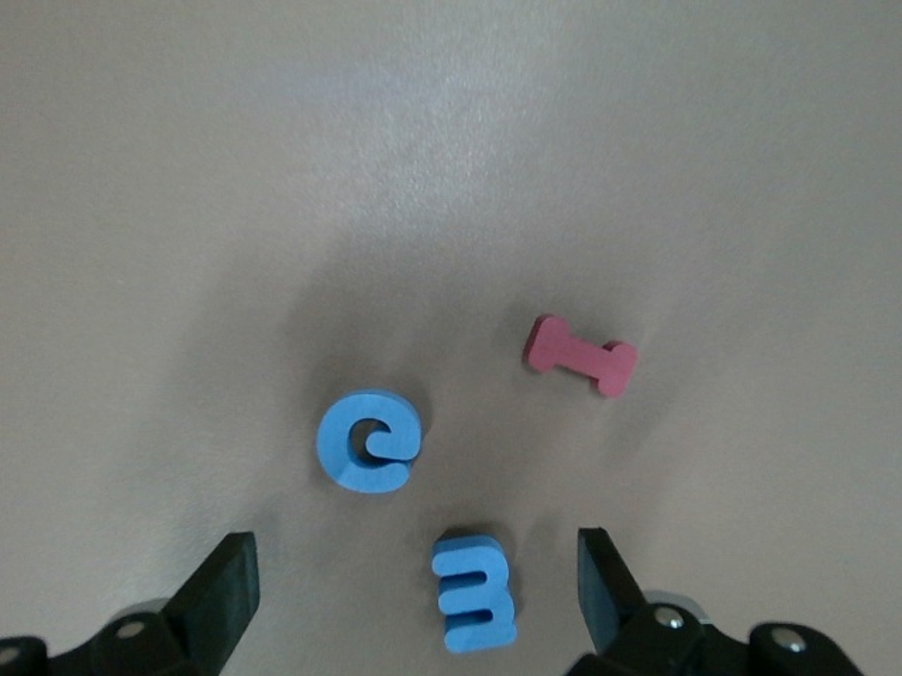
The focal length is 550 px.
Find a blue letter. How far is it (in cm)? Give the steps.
Position in the image: (392, 447)
Edge pixels: (317, 441), (420, 441)
Apparent size = 420 - 317 = 103 px
Real size: about 3.1 cm
Depth = focal length * real size / apparent size = 550 * 3.1 / 103 = 16.6 cm
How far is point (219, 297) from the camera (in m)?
0.164
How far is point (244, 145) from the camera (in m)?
0.158
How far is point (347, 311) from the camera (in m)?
0.168
